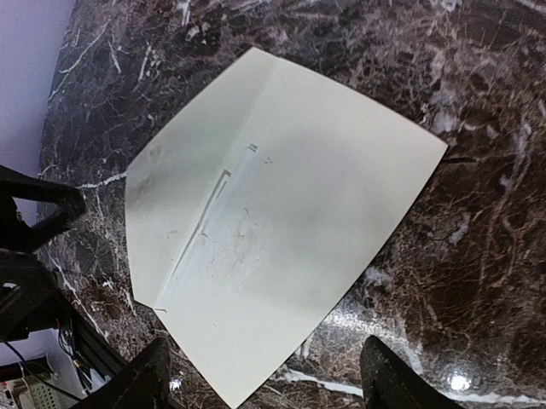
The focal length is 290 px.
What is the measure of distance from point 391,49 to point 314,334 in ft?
0.520

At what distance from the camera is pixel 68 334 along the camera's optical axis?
0.358 meters

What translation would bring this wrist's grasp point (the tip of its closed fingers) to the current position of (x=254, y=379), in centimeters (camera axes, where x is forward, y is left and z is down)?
(7.7, 0.7, 6.4)

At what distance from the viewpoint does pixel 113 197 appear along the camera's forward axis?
0.272 m

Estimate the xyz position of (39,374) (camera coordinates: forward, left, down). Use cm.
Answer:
(50.5, 57.7, 43.3)

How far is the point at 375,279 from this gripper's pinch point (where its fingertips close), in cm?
6.8

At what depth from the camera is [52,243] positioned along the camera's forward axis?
16.29 inches

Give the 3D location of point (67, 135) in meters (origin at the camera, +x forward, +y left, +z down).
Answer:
(0.372, 0.304, -0.107)

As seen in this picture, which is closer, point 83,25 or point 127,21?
point 127,21

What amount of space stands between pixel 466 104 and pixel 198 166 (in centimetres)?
16.7

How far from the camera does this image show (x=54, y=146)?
0.415 m

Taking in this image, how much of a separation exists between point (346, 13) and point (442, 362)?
0.194 metres

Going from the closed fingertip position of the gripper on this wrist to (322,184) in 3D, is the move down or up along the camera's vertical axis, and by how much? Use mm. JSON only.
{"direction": "up", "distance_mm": 63}

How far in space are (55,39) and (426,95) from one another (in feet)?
2.467

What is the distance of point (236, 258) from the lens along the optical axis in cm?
17.6

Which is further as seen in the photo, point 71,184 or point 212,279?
point 71,184

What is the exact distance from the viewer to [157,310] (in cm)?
22.6

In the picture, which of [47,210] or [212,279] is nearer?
[212,279]

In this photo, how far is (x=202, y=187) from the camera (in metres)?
0.194

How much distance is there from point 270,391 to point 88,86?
0.417 metres

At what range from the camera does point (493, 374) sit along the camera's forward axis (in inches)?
3.74

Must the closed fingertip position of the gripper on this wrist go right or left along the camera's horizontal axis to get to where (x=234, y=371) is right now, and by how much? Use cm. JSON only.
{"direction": "left", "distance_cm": 2.2}

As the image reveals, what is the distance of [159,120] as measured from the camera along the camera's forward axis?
0.751 ft

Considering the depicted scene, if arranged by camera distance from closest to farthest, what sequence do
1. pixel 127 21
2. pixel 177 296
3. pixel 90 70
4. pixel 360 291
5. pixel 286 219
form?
pixel 360 291
pixel 286 219
pixel 177 296
pixel 127 21
pixel 90 70

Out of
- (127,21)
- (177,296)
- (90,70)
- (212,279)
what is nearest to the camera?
(212,279)

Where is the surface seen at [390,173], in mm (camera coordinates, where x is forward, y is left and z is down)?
(129, -59, -15)

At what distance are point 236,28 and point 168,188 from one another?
0.127 metres
